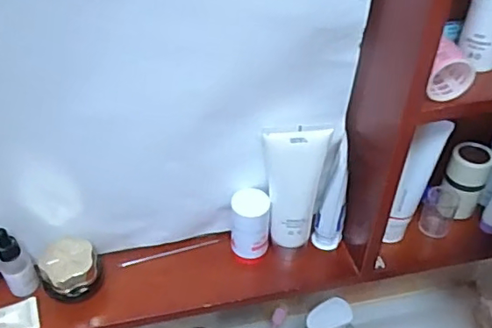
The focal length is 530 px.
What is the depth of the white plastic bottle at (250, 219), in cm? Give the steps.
Edges: (250, 187), (250, 260)
Actual size ~ 7.2 cm
Size in pixels = 260 - 187 = 73 px
Distance from the camera = focal length * actual size / size in pixels = 530 * 7.2 / 73 = 52.3 cm
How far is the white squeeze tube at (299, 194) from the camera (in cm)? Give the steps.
Edges: (293, 130), (301, 247)
Actual size ~ 10.8 cm
Size in pixels = sqrt((301 - 293)**2 + (247 - 130)**2) = 117 px
Distance from the camera = focal length * actual size / size in pixels = 530 * 10.8 / 117 = 48.9 cm
